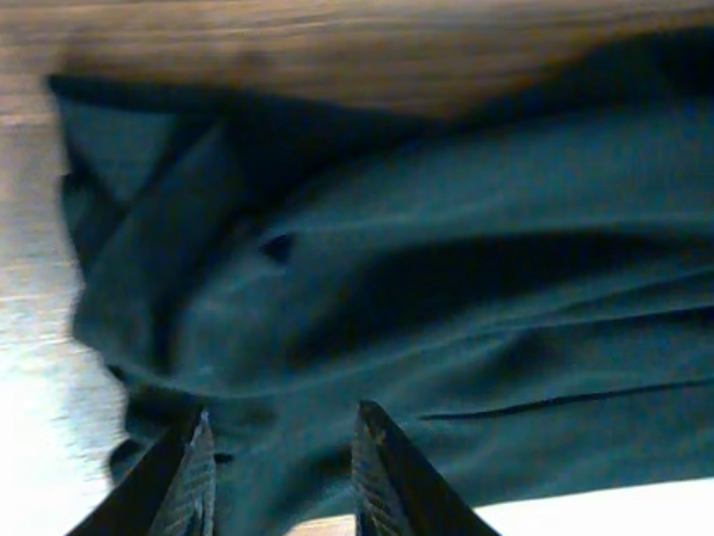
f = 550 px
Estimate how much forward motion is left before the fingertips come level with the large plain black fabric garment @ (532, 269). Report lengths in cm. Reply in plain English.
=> 10.2 cm or so.
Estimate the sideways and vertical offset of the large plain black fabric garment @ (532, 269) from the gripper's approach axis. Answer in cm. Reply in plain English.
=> The gripper should go 8.9 cm right and 2.6 cm down.
